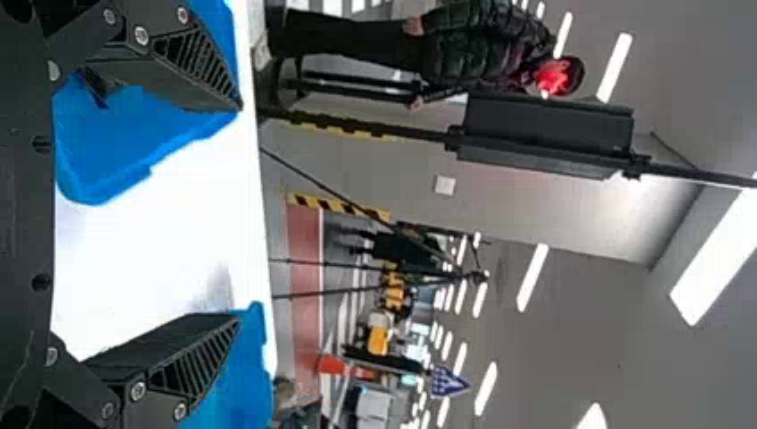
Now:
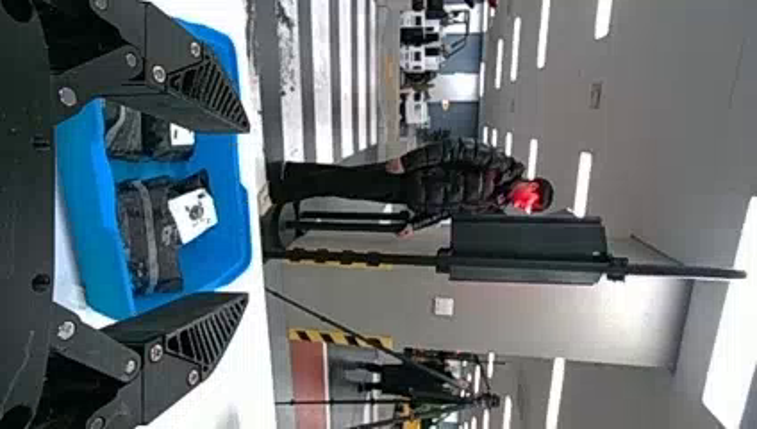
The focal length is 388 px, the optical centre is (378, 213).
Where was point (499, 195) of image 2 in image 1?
[523, 73]
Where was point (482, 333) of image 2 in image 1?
[479, 215]
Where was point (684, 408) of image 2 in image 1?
[653, 303]
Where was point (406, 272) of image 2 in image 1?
[410, 147]
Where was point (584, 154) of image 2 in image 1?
[624, 36]
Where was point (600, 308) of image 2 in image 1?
[601, 202]
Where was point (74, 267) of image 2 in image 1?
out of view
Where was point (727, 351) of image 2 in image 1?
[713, 255]
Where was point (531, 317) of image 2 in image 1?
[529, 205]
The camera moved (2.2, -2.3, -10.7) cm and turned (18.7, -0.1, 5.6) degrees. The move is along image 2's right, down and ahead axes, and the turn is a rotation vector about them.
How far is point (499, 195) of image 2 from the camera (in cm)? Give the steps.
In image 1: (523, 73)
Lens distortion: small
Corrected for the turn = (523, 73) rotated by (-18.7, 0.1, -5.6) degrees = (507, 193)
Disparity in x = 507 − 499 = 8 px, too small to triangulate
Estimated depth ≈ 243.2 cm
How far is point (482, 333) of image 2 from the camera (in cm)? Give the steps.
In image 1: (479, 215)
Lens distortion: small
Corrected for the turn = (479, 215) rotated by (-18.7, 0.1, -5.6) degrees = (491, 336)
Disparity in x = 491 − 482 = 9 px, too small to triangulate
Estimated depth ≈ 271.1 cm
